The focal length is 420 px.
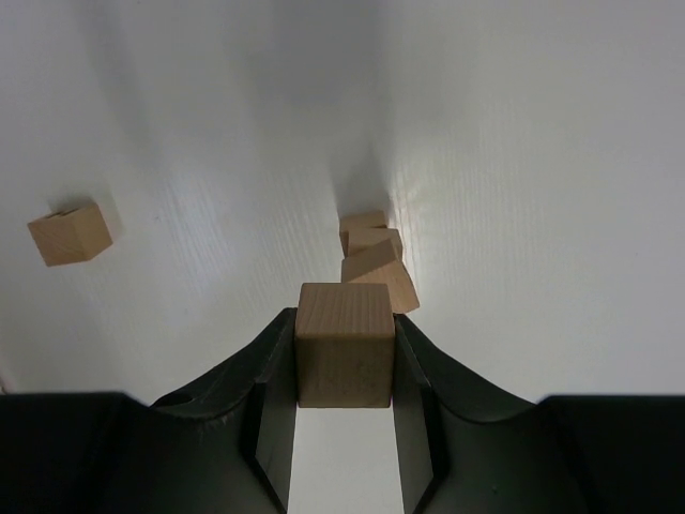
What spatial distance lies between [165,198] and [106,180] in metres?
0.039

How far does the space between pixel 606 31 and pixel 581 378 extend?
0.818ft

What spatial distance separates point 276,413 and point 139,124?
0.232 meters

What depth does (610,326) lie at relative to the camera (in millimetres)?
317

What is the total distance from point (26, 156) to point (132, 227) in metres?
0.076

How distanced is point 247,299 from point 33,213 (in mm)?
154

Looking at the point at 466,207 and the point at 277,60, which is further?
the point at 466,207

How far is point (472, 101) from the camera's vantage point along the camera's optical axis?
0.255m

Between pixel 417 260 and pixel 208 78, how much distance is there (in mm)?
177

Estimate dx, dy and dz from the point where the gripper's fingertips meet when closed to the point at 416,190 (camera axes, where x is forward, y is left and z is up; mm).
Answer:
(127, -46, 69)

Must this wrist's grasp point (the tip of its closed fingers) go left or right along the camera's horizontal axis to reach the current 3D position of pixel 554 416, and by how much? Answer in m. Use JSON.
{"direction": "right", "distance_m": 0.020}

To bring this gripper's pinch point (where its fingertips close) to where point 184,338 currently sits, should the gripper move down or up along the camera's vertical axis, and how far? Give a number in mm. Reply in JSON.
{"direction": "down", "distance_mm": 37}

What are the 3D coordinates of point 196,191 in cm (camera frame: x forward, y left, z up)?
(27.6, 10.1, 4.7)

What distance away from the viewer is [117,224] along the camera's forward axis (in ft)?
0.933

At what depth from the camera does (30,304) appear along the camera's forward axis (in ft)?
1.011

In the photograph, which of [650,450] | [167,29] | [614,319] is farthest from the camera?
[614,319]

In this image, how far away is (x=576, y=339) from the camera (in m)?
0.322

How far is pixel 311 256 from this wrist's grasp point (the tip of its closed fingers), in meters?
0.150

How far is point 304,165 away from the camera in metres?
0.270

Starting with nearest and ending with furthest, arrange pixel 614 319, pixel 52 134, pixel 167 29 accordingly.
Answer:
pixel 167 29
pixel 52 134
pixel 614 319

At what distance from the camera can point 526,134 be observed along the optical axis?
0.262 metres

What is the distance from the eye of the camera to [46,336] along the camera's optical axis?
319 mm

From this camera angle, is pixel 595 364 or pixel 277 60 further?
pixel 595 364

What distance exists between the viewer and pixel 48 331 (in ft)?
1.042

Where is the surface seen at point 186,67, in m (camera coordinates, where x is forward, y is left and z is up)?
(0.247, 0.097, 0.115)

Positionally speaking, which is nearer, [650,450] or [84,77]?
[650,450]

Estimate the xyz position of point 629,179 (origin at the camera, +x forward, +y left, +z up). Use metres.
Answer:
(0.274, -0.184, 0.054)
